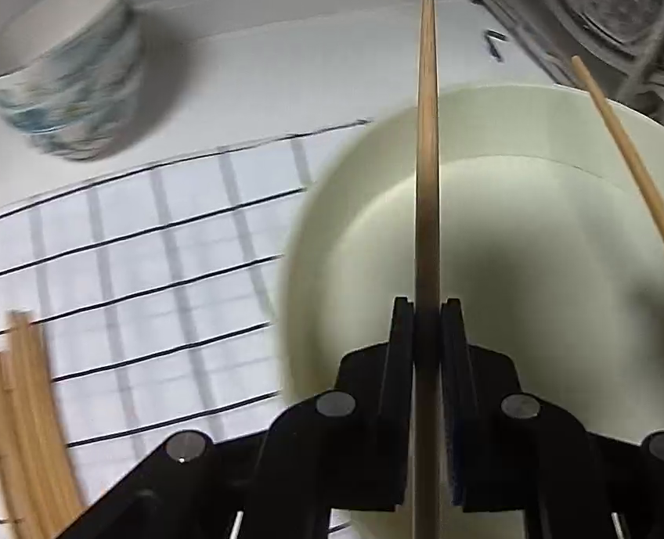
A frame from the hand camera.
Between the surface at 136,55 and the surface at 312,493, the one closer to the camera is the surface at 312,493.
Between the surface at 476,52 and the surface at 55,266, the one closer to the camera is the surface at 55,266.
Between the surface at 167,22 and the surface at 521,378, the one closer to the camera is the surface at 521,378.
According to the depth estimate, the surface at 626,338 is 234 millimetres from the camera.
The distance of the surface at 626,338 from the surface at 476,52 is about 284 millimetres.
